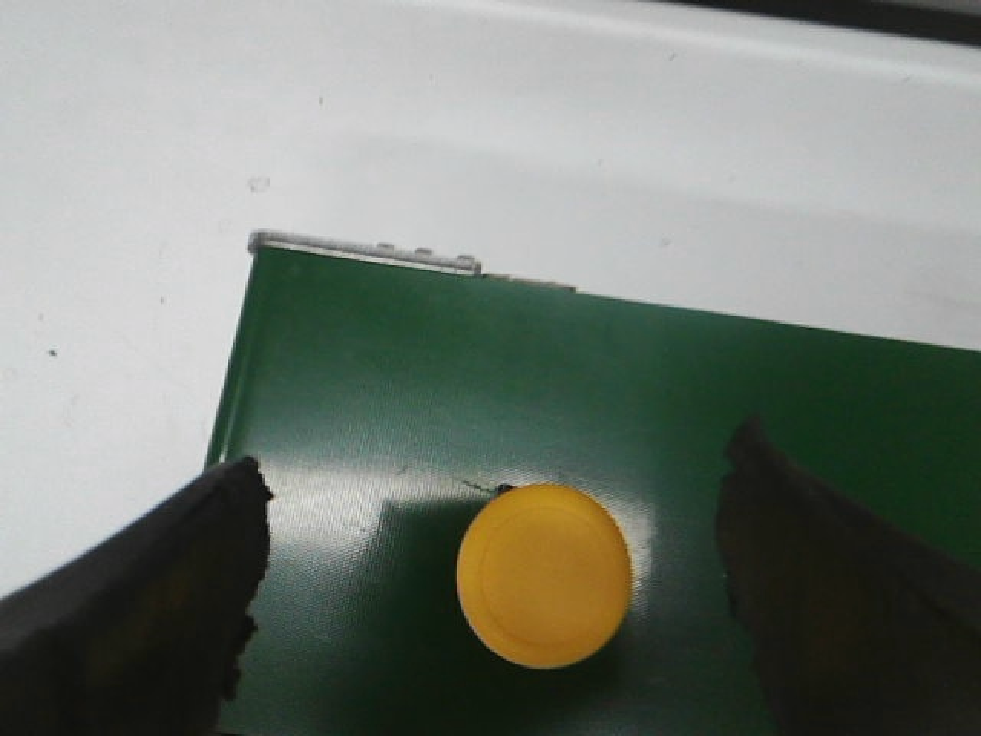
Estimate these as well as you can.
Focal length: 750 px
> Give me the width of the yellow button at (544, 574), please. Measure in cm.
3.8 cm or so.
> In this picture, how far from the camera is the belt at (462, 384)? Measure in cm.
Somewhere near 24.3 cm.
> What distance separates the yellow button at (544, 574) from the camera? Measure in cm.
15.7 cm.
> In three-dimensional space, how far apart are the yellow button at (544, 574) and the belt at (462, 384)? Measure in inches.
Around 3.7 in, point to point.
